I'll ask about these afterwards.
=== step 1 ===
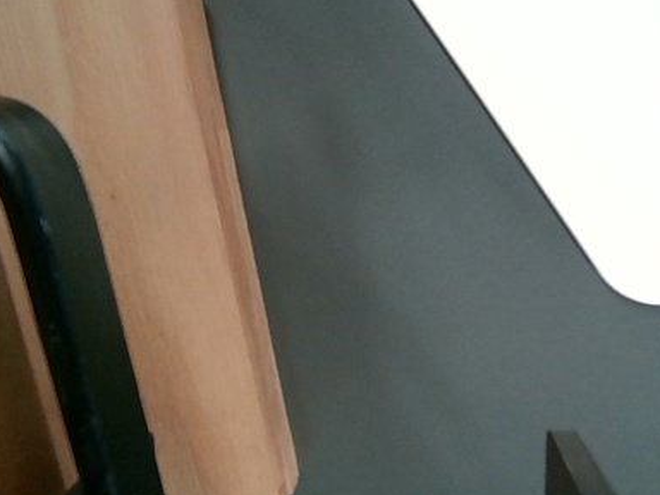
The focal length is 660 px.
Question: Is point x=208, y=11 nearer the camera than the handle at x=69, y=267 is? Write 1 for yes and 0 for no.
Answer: 0

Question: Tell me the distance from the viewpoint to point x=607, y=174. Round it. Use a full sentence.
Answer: The range from the camera to point x=607, y=174 is 32 cm.

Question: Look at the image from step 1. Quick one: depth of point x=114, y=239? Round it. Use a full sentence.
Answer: The distance between the lens and point x=114, y=239 is 17 cm.

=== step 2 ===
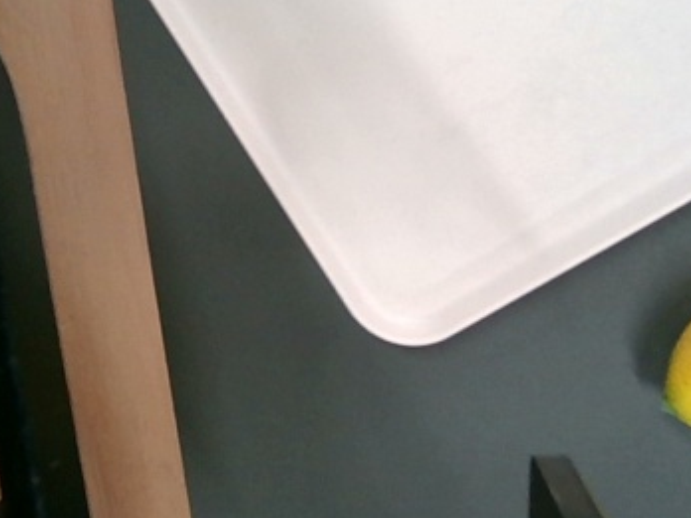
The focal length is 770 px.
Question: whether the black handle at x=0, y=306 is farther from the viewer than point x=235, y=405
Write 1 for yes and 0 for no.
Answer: 0

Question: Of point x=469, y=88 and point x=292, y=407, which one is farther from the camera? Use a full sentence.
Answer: Checking point x=292, y=407 against point x=469, y=88, the farther from the camera turns out to be point x=292, y=407.

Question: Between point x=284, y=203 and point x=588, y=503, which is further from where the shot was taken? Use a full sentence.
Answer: Between point x=284, y=203 and point x=588, y=503, the one that lies farther from the camera is point x=284, y=203.

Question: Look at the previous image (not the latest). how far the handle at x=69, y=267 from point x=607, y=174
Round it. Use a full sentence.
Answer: The actual distance between the handle at x=69, y=267 and point x=607, y=174 is close to 29 cm.

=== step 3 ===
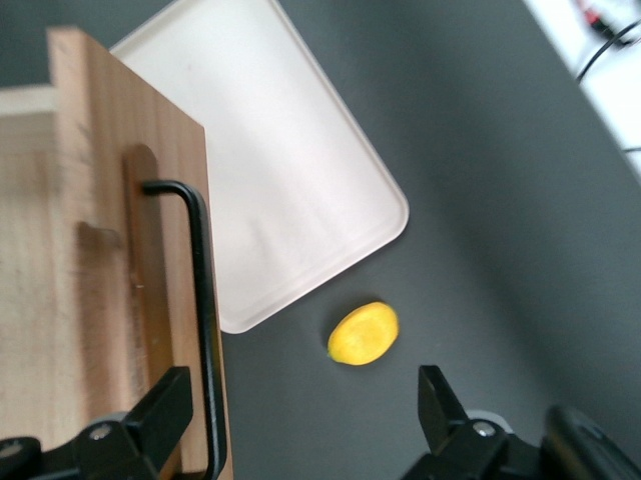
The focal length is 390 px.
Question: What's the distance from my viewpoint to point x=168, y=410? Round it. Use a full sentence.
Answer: The estimated depth of point x=168, y=410 from the camera is 12 cm.

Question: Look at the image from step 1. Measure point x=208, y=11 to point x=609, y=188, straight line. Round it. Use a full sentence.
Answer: A string stretched from point x=208, y=11 to point x=609, y=188 would measure 24 cm.

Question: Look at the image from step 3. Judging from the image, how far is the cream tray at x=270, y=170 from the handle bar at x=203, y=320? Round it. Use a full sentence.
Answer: A string stretched from the cream tray at x=270, y=170 to the handle bar at x=203, y=320 would measure 30 cm.

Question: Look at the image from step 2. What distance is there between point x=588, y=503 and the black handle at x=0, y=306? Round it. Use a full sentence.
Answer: The 3D distance between point x=588, y=503 and the black handle at x=0, y=306 comes to 9 cm.

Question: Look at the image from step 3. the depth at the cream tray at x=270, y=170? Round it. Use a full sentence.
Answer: The camera is separated from the cream tray at x=270, y=170 by 46 cm.

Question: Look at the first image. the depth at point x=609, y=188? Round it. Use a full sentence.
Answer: Along the camera's viewing axis, point x=609, y=188 is 33 cm out.

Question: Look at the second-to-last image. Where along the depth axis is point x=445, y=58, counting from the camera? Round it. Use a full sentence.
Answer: The camera sees point x=445, y=58 at a depth of 34 cm.

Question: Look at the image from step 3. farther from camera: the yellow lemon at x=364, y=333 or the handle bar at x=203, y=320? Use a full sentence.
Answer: Depth comparison of the yellow lemon at x=364, y=333 and the handle bar at x=203, y=320: the farther is the yellow lemon.

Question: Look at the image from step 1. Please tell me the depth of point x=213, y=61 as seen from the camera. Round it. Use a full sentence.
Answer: The distance from the camera to point x=213, y=61 is 38 cm.

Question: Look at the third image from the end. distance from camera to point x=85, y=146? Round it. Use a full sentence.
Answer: Looking through the camera, point x=85, y=146 is about 17 cm away.

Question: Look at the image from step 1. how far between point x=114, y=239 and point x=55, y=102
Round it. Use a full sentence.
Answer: The distance from point x=114, y=239 to point x=55, y=102 is 4 cm.

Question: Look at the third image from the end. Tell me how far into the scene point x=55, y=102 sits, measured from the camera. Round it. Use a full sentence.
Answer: The distance between the lens and point x=55, y=102 is 16 cm.

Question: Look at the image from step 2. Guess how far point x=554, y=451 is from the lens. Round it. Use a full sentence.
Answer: From where the picture was taken, point x=554, y=451 is about 38 cm away.

